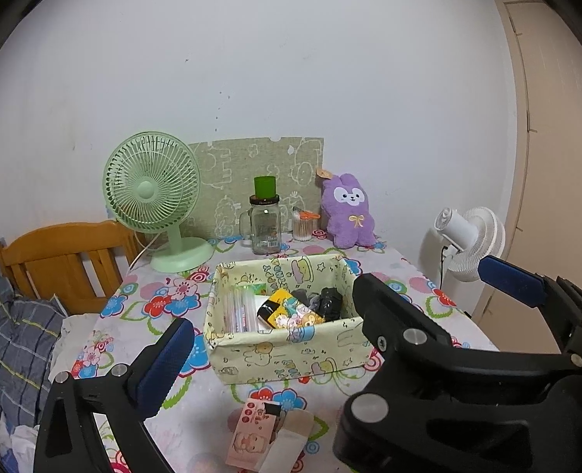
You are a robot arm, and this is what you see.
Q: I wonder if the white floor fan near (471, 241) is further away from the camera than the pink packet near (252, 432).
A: Yes
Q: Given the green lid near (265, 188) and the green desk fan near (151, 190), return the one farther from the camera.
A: That's the green lid.
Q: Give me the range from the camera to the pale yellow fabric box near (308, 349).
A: Its depth is about 23.7 cm.
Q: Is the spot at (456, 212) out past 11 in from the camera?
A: Yes
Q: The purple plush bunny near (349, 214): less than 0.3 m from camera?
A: No
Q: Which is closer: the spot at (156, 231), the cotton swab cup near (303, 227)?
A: the spot at (156, 231)
